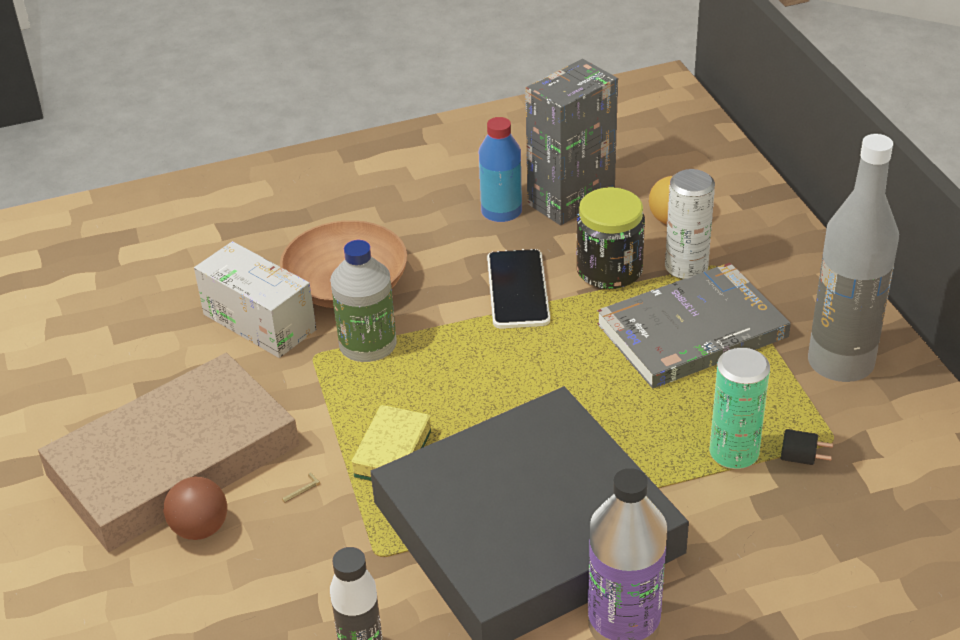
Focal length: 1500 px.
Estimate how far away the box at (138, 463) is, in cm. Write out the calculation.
Physical size: about 24.1 cm
Opposite edges: (69, 503), (266, 392)
Size in pixels = sqrt((266 - 69)^2 + (503 - 392)^2) = 226 px
Depth = focal length * physical size / size in pixels = 1500 * 24.1 / 226 = 160.0 cm
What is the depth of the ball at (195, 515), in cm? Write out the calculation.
Physical size: about 6.3 cm
Opposite edges: (195, 477), (195, 539)
Size in pixels = 539 - 477 = 62 px
Depth = focal length * physical size / size in pixels = 1500 * 6.3 / 62 = 152.4 cm
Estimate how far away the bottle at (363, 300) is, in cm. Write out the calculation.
Physical size: about 6.6 cm
Opposite edges: (334, 304), (391, 297)
Size in pixels = sqrt((391 - 334)^2 + (304 - 297)^2) = 57 px
Depth = focal length * physical size / size in pixels = 1500 * 6.6 / 57 = 173.7 cm
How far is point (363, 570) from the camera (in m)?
1.353
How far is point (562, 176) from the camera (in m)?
1.882
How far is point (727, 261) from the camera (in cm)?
186.5
